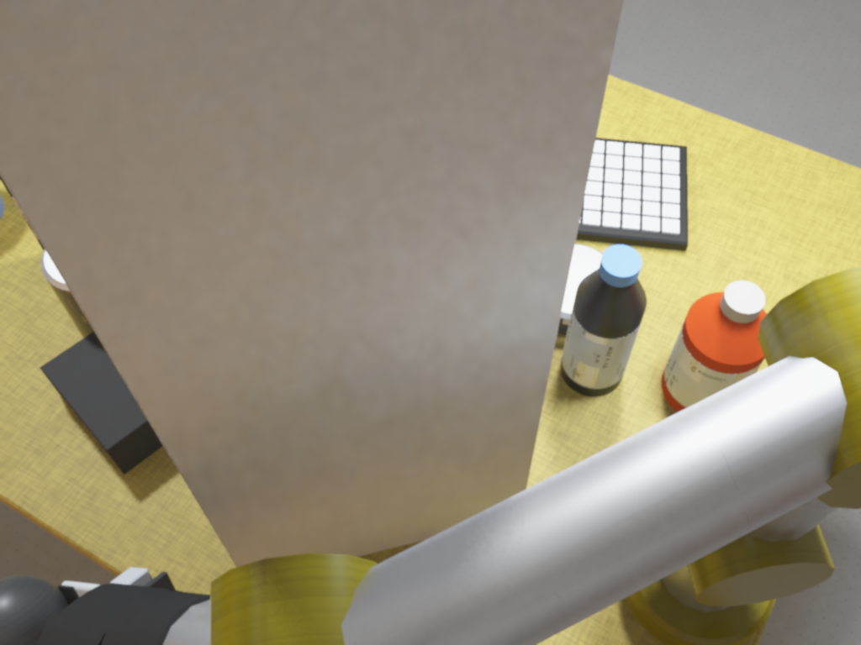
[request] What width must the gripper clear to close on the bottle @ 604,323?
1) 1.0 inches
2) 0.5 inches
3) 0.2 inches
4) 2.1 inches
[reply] 4
